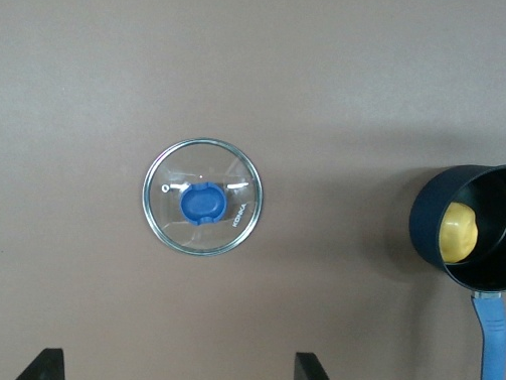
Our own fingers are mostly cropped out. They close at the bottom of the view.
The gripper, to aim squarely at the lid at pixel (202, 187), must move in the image up.
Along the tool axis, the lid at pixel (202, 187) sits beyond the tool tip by thirty-six centimetres.
